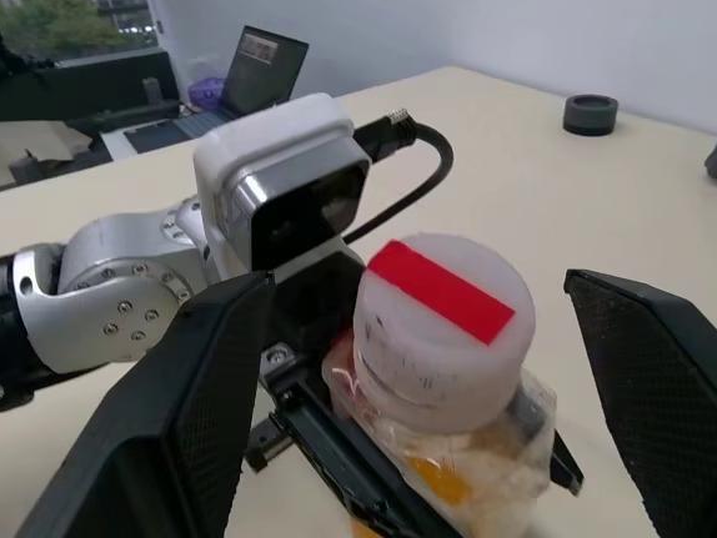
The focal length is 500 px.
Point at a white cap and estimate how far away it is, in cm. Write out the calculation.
Location: (442, 381)
Edge pixels: (356, 307), (523, 360)
Apparent size = √((523 − 356)² + (360 − 307)²) = 175 px
Real size ≈ 3.6 cm
Distance = focal length × real size ÷ apparent size = 500 × 3.6 ÷ 175 = 10.3 cm
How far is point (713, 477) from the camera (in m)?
0.06
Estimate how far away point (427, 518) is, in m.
0.12
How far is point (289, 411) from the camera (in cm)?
15.0
